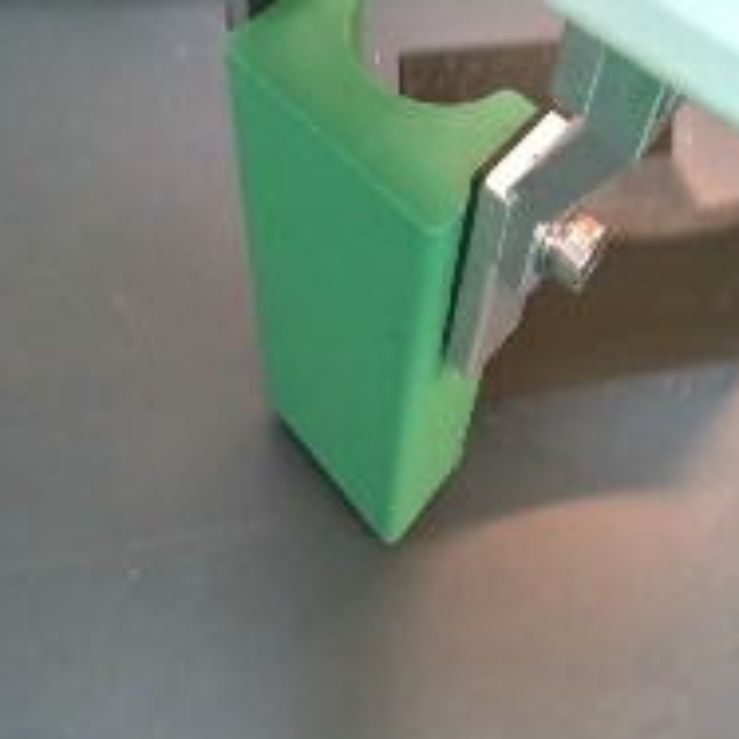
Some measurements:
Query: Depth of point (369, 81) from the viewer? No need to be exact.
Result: 13 cm.
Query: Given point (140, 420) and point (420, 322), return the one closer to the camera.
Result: Point (420, 322).
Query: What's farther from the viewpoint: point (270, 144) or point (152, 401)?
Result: Point (152, 401).
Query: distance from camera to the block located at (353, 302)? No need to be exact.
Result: 15 cm.
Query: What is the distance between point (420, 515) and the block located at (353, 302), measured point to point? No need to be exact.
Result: 8 cm.
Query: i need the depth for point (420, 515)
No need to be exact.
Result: 20 cm.
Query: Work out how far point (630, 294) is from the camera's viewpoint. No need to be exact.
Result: 20 cm.
